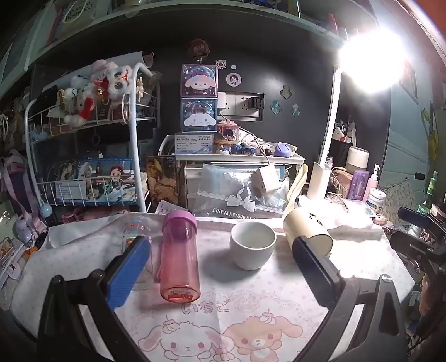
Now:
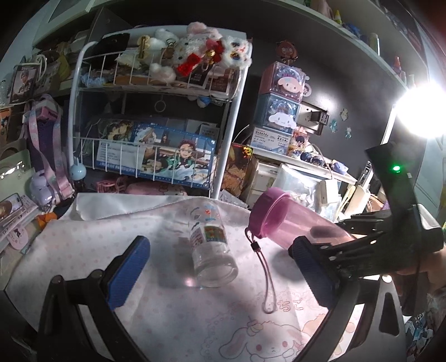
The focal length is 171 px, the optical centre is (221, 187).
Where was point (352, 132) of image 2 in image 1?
[300, 107]
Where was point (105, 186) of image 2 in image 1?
[67, 218]
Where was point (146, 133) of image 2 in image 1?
[85, 168]
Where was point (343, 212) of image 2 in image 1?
[304, 194]
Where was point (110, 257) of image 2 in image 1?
[72, 273]
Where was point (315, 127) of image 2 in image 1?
[256, 114]
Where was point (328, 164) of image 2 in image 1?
[264, 150]
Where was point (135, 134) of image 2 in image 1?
[78, 170]
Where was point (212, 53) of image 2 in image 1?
[100, 92]
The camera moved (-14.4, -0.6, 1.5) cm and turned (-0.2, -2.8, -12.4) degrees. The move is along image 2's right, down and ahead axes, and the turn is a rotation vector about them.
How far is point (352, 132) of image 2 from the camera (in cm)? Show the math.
Match in image 1: (300, 107)
Lens distortion: too large to triangulate
Estimated depth ≈ 50.6 cm
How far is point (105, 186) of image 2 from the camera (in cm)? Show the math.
Match in image 1: (67, 218)
Lens distortion: too large to triangulate
Estimated depth ≈ 31.2 cm
